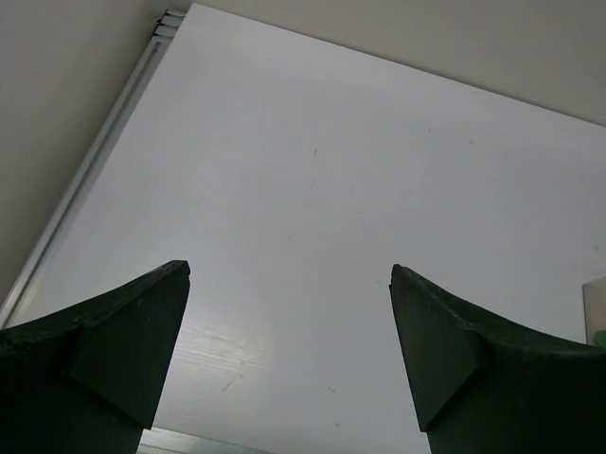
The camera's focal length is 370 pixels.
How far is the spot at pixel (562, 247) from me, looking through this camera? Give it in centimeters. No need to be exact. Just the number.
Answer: 62
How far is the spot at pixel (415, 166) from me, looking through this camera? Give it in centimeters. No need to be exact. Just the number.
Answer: 64
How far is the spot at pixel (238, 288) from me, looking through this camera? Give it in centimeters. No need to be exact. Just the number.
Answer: 50
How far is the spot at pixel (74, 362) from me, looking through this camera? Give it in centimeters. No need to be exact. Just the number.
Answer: 8
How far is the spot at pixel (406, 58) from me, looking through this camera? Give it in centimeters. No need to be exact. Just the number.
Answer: 74
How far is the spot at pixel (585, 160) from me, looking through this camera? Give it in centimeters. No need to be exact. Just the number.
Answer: 71
